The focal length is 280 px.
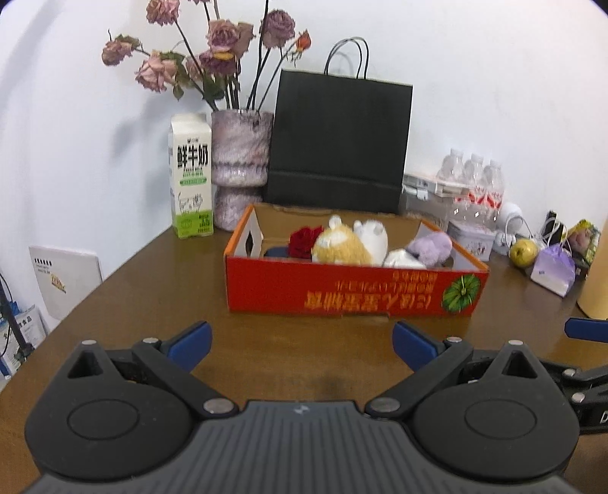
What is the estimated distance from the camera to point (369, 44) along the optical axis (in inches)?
19.59

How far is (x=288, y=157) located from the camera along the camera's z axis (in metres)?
0.509

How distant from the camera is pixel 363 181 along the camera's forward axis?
516 mm

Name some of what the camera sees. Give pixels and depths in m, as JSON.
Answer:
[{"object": "orange-and-white plush", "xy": [342, 243], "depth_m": 0.306}, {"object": "red rose", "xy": [304, 241], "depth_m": 0.376}, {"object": "red cardboard box", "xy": [342, 293], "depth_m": 0.307}, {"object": "wooden table", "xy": [144, 289], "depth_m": 0.335}, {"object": "white plush", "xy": [374, 236], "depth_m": 0.365}, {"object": "lilac plush", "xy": [433, 247], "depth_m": 0.375}]

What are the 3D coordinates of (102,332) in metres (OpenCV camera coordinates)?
(-0.219, 0.086, 0.245)

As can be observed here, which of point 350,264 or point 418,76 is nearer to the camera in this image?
point 350,264

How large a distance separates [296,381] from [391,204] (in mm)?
401

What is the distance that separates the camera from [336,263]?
0.995 ft

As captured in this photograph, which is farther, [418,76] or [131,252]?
[131,252]

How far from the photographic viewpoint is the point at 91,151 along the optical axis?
59.8cm

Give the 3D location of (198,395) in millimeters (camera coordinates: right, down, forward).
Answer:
(-27, 36, 62)

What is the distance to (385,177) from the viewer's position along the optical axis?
0.508 m

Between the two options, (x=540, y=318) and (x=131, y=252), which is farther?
(x=131, y=252)

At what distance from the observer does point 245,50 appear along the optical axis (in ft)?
1.210

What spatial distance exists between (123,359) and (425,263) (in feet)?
1.267

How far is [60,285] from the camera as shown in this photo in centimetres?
76.6

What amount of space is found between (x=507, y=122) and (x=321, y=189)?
0.546m

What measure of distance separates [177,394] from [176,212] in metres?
0.481
